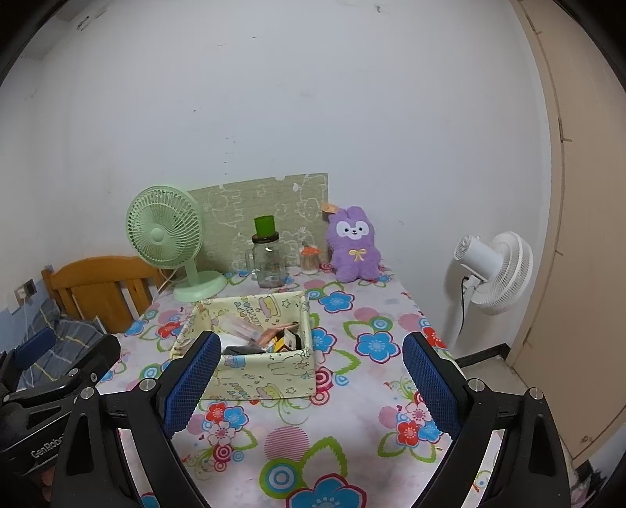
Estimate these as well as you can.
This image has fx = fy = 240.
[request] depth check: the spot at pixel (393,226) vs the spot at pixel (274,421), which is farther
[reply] the spot at pixel (393,226)
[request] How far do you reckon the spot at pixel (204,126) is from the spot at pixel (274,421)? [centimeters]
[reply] 74.7 cm
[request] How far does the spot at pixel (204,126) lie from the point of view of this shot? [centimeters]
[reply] 57.8 cm
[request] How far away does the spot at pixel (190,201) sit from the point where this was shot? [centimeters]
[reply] 48.4 cm
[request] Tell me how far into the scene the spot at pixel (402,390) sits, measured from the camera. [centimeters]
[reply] 30.3 cm
